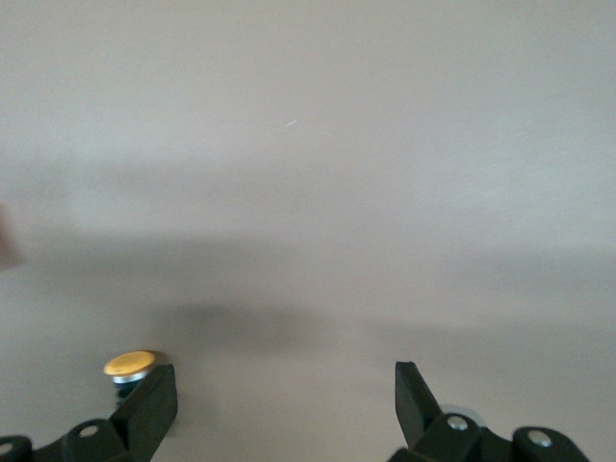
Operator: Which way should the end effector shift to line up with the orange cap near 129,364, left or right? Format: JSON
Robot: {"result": "left"}
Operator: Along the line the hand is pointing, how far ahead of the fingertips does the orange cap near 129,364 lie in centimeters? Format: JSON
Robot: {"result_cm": 16.1}
